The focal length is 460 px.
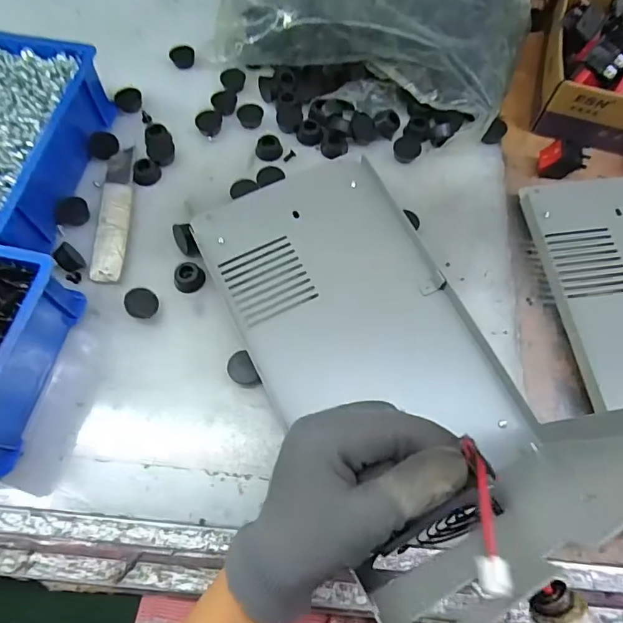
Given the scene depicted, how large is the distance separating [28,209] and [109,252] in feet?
0.207

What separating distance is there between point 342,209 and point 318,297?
0.254 ft

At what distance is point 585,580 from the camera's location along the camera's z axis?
0.967 ft

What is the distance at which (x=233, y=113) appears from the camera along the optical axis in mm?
431

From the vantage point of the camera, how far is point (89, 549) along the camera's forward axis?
0.982 feet

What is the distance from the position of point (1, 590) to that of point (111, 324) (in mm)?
919

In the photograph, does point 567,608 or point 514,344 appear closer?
point 567,608

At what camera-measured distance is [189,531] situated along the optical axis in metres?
0.305

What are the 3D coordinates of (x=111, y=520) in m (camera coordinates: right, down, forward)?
(-0.133, 0.139, 0.307)

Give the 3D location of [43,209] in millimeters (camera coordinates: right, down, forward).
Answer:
(-213, -81, 365)

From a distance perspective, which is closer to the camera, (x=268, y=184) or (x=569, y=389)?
(x=569, y=389)

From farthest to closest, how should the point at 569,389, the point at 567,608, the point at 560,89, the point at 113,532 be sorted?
the point at 560,89
the point at 569,389
the point at 113,532
the point at 567,608

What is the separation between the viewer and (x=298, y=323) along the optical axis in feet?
1.123

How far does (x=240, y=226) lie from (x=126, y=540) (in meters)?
0.237

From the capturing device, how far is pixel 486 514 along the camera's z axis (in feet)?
0.502

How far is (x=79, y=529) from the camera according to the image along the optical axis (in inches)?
11.93

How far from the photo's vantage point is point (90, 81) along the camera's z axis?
0.391 m

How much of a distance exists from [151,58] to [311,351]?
351 mm

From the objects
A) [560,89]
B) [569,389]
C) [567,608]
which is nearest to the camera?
[567,608]

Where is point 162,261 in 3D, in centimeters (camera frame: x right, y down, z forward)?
(-12.2, -4.1, 37.9)

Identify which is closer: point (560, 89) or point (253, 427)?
point (253, 427)

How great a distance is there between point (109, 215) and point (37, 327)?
123mm

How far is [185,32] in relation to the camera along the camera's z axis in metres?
0.485
